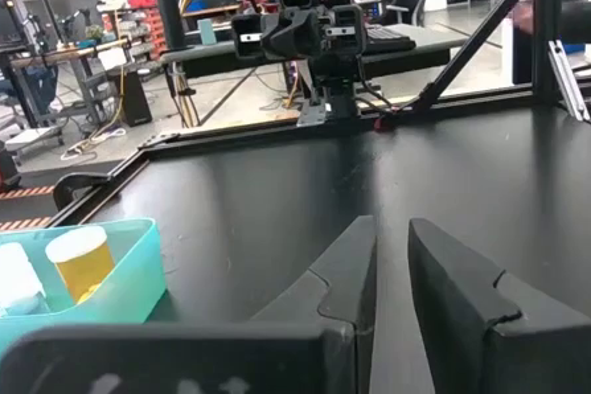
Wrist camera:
Operator: Is the teal bin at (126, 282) higher or lower than the gripper's aim point in the wrist camera, and by what distance?
Robot: 15.3 cm down
Operator: How much do the fingers need to go left or right to get in line with the white bottle?
Robot: 31.5 cm left
Operator: What lateral correction lines the TCP up with the teal bin?
Robot: 19.3 cm left
